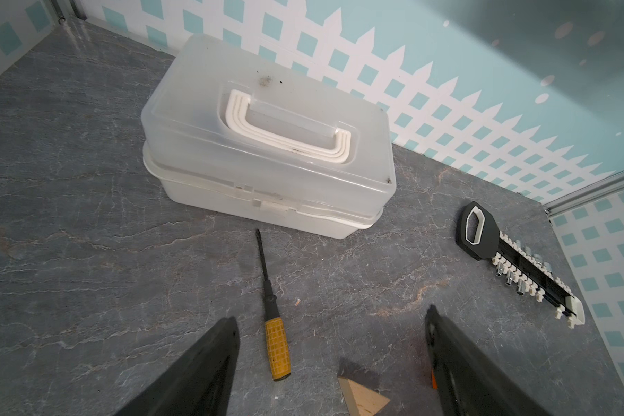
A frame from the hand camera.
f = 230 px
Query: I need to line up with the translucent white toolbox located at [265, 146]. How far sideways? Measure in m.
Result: left by 0.060
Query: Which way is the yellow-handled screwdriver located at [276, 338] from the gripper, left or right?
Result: left
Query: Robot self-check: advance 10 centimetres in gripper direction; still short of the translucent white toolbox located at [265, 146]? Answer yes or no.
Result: yes
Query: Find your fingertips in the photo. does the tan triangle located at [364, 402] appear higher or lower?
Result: lower
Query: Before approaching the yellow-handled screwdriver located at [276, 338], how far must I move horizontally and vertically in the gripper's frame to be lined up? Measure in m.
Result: left by 0.057, down by 0.147
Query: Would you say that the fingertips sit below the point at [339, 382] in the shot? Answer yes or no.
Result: no
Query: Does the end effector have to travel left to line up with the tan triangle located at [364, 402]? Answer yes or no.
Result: no
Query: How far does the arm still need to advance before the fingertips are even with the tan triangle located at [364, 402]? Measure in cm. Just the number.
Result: 7.0
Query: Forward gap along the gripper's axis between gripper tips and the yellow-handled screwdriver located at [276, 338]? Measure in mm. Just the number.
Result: 99
